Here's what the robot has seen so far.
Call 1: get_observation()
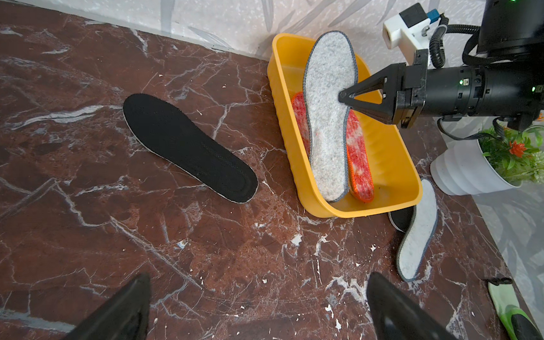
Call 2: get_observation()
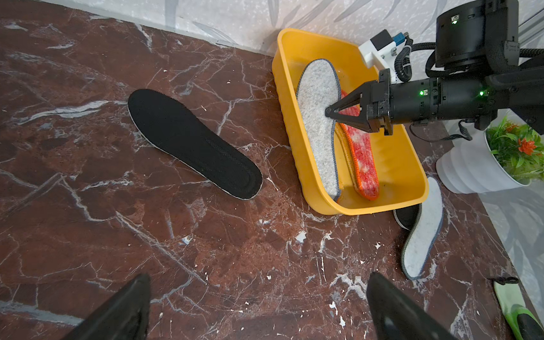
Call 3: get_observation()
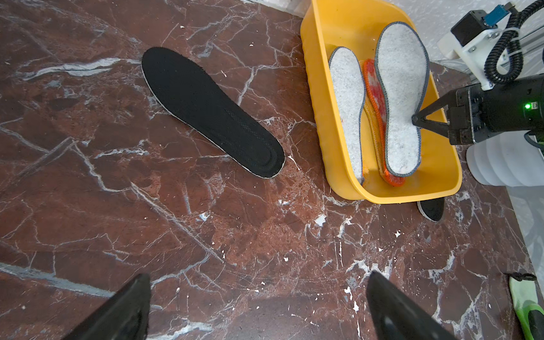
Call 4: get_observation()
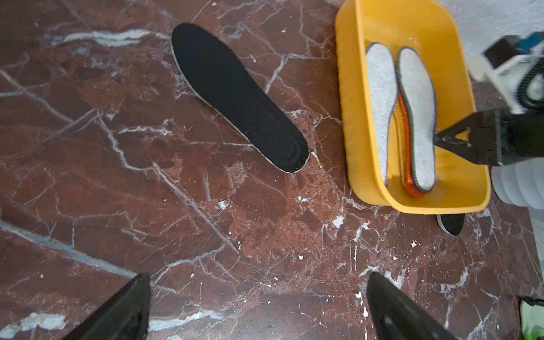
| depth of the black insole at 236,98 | 280 millimetres |
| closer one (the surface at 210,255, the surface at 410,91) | the surface at 210,255 |
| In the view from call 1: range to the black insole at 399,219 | 450 millimetres |
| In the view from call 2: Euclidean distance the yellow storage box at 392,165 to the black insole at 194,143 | 396 millimetres |
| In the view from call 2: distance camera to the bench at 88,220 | 243 millimetres |
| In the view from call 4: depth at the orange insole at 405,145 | 387 millimetres |
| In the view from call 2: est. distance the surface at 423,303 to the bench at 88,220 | 533 millimetres |
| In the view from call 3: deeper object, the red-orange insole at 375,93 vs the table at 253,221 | the red-orange insole |
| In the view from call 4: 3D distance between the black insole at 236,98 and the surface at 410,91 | 314 millimetres |
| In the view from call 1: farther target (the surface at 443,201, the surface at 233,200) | the surface at 443,201 |
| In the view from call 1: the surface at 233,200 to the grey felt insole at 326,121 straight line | 181 millimetres |
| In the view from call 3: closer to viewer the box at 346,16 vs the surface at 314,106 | the surface at 314,106 |
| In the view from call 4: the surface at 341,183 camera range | 340 millimetres |
